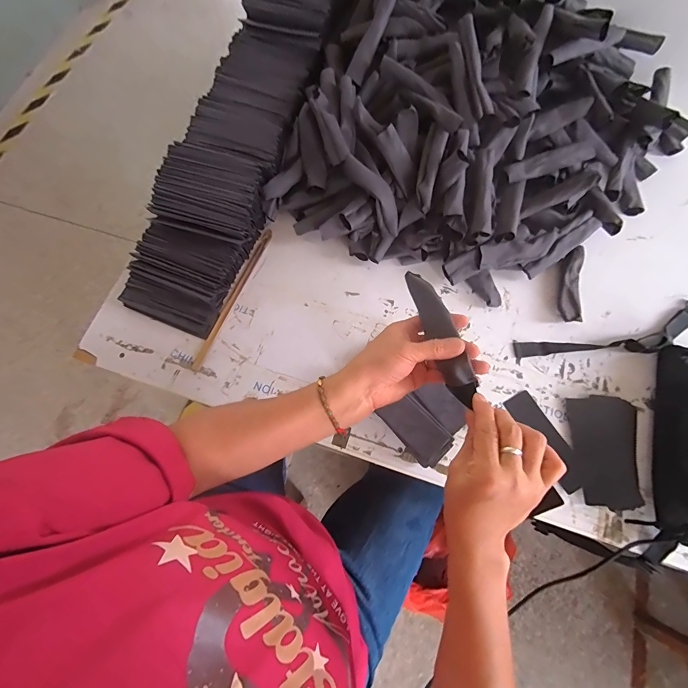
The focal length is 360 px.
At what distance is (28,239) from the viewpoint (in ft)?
5.005

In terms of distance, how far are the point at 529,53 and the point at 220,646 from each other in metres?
0.821

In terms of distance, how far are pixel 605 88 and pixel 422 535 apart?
0.791m

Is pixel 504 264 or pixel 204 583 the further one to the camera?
pixel 504 264

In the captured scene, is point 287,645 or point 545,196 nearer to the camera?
point 287,645

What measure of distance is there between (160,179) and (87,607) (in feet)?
1.854

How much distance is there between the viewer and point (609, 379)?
575mm

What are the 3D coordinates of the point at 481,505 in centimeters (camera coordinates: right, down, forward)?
(11.9, 13.9, 31.4)

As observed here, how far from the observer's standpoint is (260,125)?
62.5cm

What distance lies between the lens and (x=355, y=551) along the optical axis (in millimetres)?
550

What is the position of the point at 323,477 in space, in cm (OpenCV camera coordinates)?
(-6.8, 45.4, 124.8)

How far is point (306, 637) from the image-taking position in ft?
0.965

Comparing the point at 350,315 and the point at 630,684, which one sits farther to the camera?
the point at 630,684

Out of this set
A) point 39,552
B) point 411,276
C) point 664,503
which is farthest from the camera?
point 664,503

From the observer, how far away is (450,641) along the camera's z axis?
328mm

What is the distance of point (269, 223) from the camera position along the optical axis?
64.6 cm

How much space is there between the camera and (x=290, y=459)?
124.5cm

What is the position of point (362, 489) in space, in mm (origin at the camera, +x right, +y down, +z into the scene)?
(32, 255, 638)

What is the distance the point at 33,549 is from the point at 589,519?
62.0 centimetres

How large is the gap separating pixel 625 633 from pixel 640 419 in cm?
105.8

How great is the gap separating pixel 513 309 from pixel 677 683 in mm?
1360

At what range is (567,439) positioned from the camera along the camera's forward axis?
539mm

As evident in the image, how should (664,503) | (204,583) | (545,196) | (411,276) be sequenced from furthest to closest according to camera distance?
(545,196)
(664,503)
(411,276)
(204,583)
